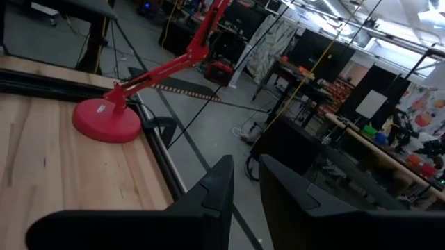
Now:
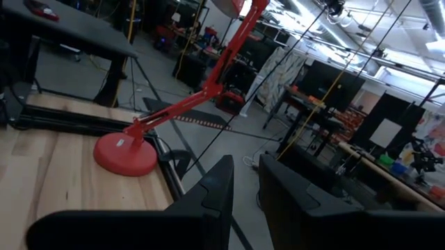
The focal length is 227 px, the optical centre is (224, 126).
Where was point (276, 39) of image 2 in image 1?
[267, 7]
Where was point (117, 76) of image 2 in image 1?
[97, 42]
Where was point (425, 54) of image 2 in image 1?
[416, 25]
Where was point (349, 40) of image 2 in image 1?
[342, 9]
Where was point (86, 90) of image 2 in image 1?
[65, 58]
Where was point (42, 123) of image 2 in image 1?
[11, 87]
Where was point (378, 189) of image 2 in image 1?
[360, 158]
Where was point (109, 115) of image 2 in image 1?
[88, 81]
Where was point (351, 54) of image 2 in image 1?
[343, 24]
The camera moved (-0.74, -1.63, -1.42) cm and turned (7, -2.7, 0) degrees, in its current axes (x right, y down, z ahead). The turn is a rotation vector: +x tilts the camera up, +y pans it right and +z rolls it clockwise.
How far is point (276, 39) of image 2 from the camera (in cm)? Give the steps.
In image 1: (267, 7)
Lens distortion: small
With the camera's turn undone = (267, 7) rotated by (-7, 2.7, 0) degrees = (276, 39)
Disparity in x = 276 − 276 = 0 px, too small to triangulate
Estimated depth ≈ 511.0 cm
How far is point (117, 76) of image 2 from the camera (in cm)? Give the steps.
In image 1: (97, 42)
Lens distortion: small
With the camera's turn undone = (97, 42) rotated by (-7, 2.7, 0) degrees = (115, 74)
Disparity in x = 115 − 117 = -2 px, too small to triangulate
Estimated depth ≈ 223.5 cm
